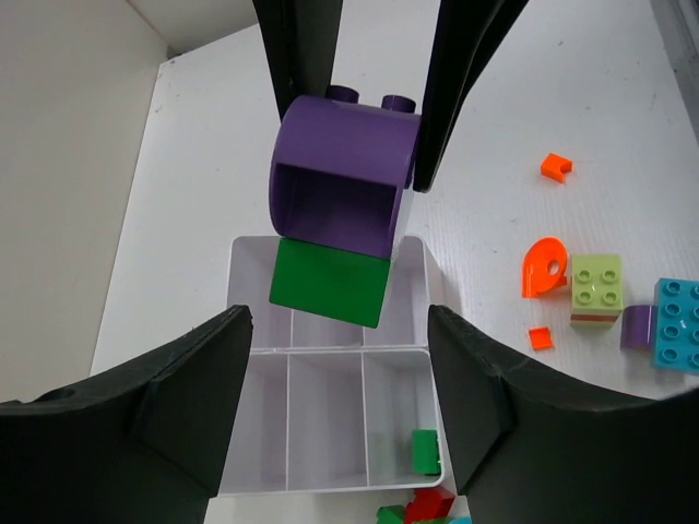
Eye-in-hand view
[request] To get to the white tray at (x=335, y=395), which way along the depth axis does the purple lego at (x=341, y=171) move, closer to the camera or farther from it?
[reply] farther
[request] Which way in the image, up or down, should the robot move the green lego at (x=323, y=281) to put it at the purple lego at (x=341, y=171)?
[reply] up
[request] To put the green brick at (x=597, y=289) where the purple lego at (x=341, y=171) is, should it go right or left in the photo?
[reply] left
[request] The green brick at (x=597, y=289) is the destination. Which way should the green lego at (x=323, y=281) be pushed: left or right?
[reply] right
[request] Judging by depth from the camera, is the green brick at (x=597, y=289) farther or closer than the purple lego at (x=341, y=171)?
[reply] farther
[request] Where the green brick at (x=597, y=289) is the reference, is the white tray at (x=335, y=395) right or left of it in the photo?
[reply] left
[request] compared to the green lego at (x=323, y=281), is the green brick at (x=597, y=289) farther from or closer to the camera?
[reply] farther
